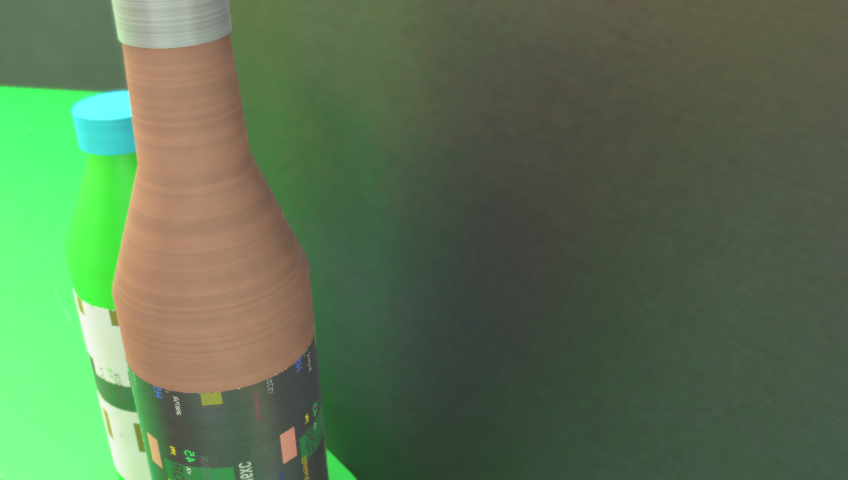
In this image, the depth of the spot at pixel 107,294 is roughly 329 mm.
The estimated depth of the spot at pixel 803,368 from the camera is 186 mm.
Between the spot at pixel 107,294 and the spot at pixel 214,453, the distance is 86 mm.
The depth of the spot at pixel 214,453 is 278 mm.
In the depth comparison of the spot at pixel 140,459 and the spot at pixel 296,411, the closer one is the spot at pixel 296,411.
The distance from the camera to the spot at pixel 321,232 is 351 mm.
